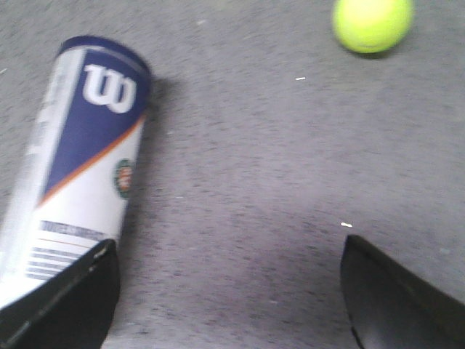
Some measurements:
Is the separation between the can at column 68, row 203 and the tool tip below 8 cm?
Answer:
nope
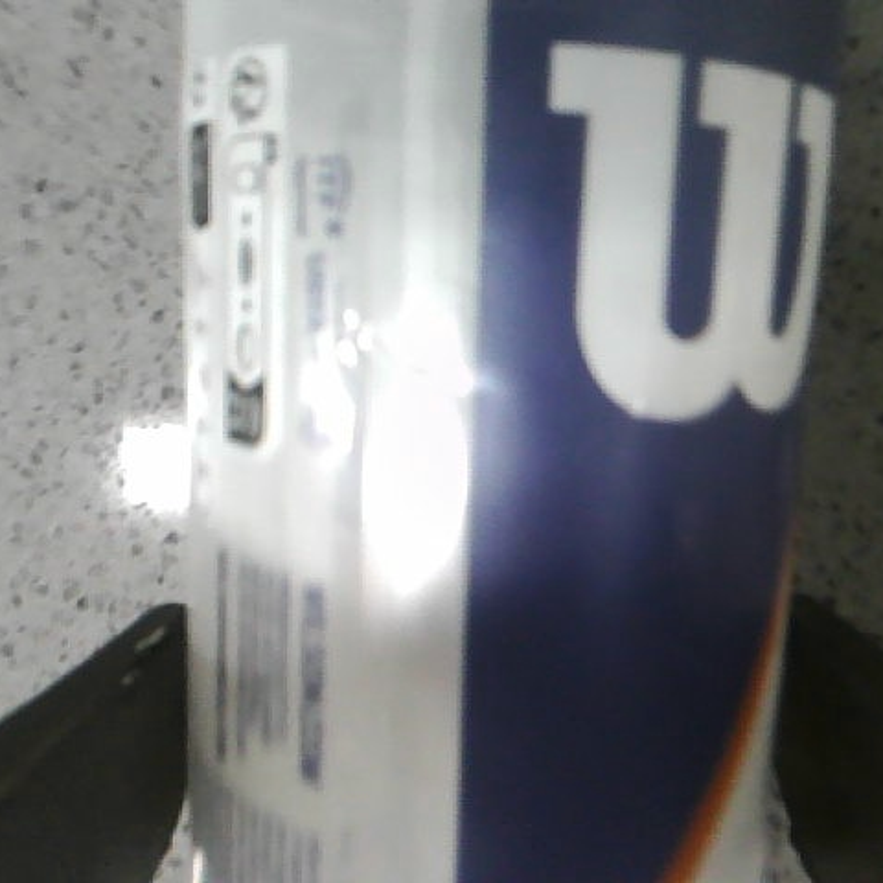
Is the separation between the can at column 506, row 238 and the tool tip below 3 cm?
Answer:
nope
